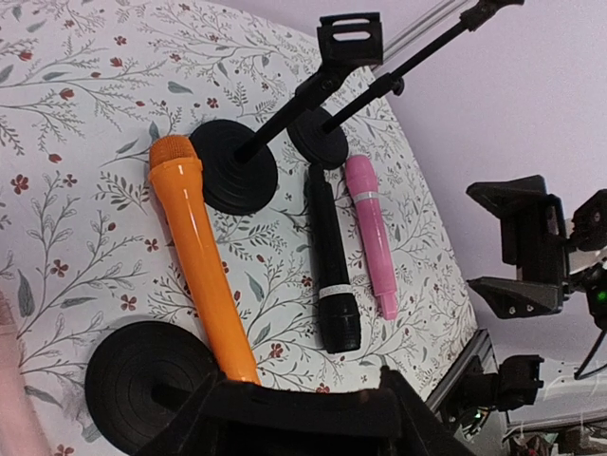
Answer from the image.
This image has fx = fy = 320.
Q: If this image were rotated a full 360 degrees, on which side of the bright pink microphone near column 361, row 180 would the orange microphone near column 175, row 166 be, left or right?
A: Left.
Q: Would you be wrong to say the orange microphone near column 175, row 166 is in neither the centre nor the right of the picture?
A: No.
